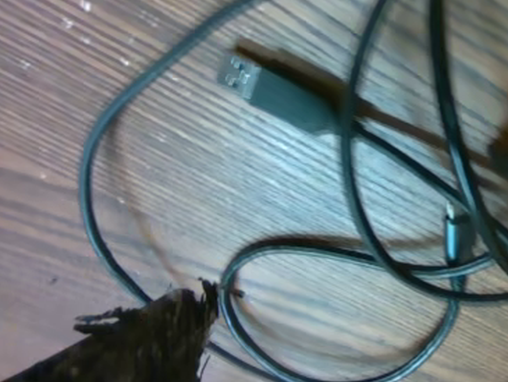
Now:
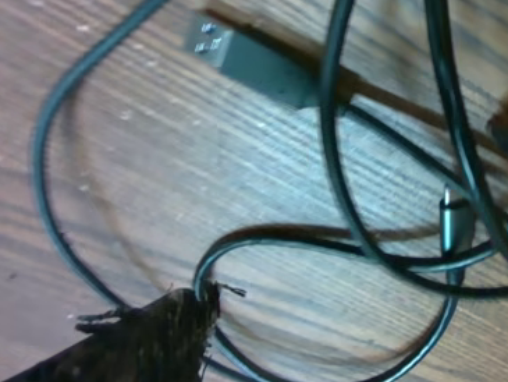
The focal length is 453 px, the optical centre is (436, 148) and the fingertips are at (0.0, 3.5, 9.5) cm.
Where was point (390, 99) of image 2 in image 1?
[399, 125]
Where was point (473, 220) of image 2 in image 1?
[474, 233]
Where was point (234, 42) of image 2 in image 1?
[261, 78]
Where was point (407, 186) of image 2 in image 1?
[415, 201]
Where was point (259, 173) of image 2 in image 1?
[282, 189]
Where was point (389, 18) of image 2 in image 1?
[398, 55]
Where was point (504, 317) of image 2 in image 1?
[504, 319]
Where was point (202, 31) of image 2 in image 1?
[234, 67]
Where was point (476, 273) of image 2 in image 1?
[478, 280]
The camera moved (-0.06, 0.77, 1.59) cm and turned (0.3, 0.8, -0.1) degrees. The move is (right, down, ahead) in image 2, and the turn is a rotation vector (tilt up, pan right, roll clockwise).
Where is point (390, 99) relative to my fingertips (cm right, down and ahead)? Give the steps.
In image 1: (399, 125)
Lens distortion: small
Without the rotation = (399, 125) rotated by (-0.3, -0.8, 0.1) degrees = (393, 127)
Shift in y = 127 − 99 = 28 px
Pixels from centre = 127 − 148 = -21 px
Depth = (focal length × move down − pixels from centre × move ahead) / shift = (453 × 0.77 − (-21) × 1.59) / 28 = (348.81 − (-33.39)) / 28 = 382.2 / 28 = 13.7 cm
Right of the camera = (x − centre x) × depth / focal length = (390 − 436) × 13.7 / 453 = -1.4 cm
Down from the camera = (y − centre y) × depth / focal length = (99 − 148) × 13.7 / 453 = -1.5 cm
Offset = (right, down, depth) − fingertips = (-1.4, -1.5, 13.7) − (0.0, 3.5, 9.5) = (-1.4, -5.0, 4.2) cm
Between the fingers? no
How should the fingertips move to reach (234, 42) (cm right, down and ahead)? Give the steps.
In image 1: (261, 78)
Lens distortion: small
Without the rotation = (261, 78) rotated by (-0.3, -0.8, 0.1) degrees = (254, 80)
Shift in y = 80 − 42 = 38 px
Pixels from centre = 80 − 148 = -68 px
Depth = (focal length × move down − pixels from centre × move ahead) / shift = (453 × 0.77 − (-68) × 1.59) / 38 = (348.81 − (-108.12)) / 38 = 456.93 / 38 = 12.0 cm
Right of the camera = (x − centre x) × depth / focal length = (234 − 436) × 12.0 / 453 = -5.4 cm
Down from the camera = (y − centre y) × depth / focal length = (42 − 148) × 12.0 / 453 = -2.8 cm
Offset = (right, down, depth) − fingertips = (-5.4, -2.8, 12.0) − (0.0, 3.5, 9.5) = (-5.4, -6.3, 2.5) cm
Between the fingers? no
